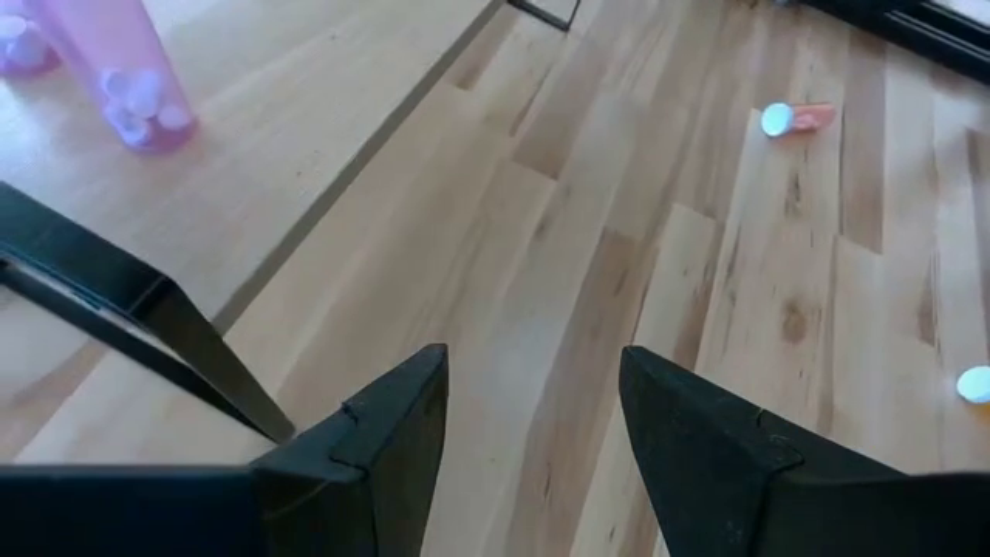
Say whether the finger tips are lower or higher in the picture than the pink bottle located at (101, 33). lower
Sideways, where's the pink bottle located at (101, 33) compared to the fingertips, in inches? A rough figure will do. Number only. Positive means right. -4
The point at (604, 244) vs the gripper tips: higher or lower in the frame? higher
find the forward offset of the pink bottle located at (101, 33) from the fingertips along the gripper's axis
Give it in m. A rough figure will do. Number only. 0.04
